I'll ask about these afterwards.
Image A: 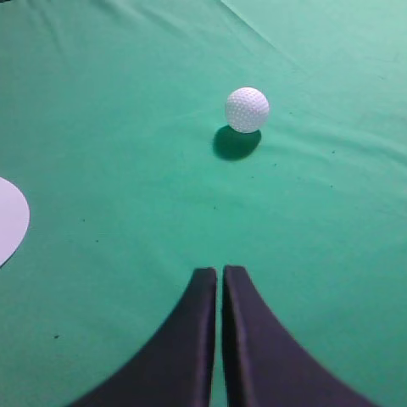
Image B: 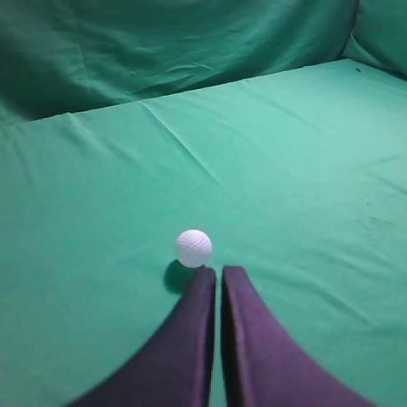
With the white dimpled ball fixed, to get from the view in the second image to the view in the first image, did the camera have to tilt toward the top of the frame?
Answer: no
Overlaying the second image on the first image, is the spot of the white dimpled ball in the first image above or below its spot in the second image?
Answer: above
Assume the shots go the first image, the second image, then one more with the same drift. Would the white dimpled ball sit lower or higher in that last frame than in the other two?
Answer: lower
